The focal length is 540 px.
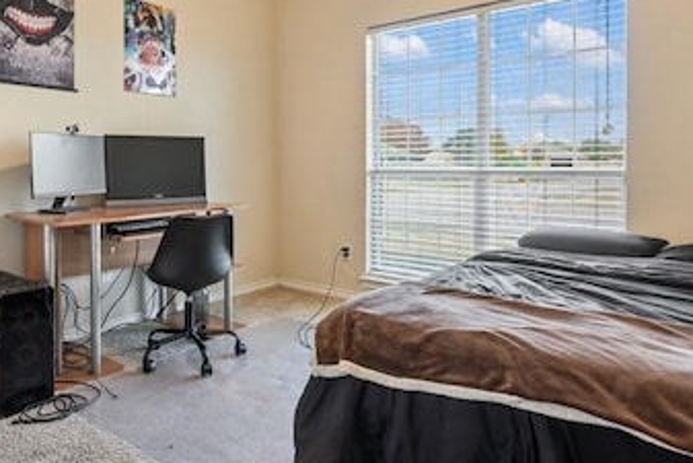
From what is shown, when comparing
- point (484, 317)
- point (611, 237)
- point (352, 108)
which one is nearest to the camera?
point (484, 317)

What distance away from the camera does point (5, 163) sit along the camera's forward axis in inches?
113

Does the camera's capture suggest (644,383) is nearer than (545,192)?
Yes

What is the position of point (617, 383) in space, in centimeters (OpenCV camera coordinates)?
(63, 35, 142)

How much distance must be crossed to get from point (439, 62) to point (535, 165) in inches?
39.3

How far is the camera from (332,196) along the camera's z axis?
4.44 m

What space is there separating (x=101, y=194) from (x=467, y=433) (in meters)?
2.61

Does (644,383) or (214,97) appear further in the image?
(214,97)

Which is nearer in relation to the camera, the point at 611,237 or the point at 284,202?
the point at 611,237

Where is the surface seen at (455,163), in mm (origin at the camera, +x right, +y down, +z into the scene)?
(750, -508, 3888)

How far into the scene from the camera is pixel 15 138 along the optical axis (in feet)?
9.52

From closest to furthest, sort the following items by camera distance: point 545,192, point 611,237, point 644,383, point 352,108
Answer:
point 644,383 → point 611,237 → point 545,192 → point 352,108

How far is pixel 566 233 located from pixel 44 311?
8.74 feet

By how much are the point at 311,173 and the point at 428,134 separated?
3.57ft

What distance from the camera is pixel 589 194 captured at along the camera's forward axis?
11.2 feet

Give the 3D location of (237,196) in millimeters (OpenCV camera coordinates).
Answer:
(-923, -310, 4387)

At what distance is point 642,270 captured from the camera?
2.37m

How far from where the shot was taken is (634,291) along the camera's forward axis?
2.15 meters

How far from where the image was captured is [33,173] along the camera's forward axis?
2.77 m

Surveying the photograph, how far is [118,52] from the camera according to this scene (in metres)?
3.36

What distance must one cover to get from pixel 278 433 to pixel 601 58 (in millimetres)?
2739

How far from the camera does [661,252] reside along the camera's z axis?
114 inches

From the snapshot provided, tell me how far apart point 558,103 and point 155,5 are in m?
2.80
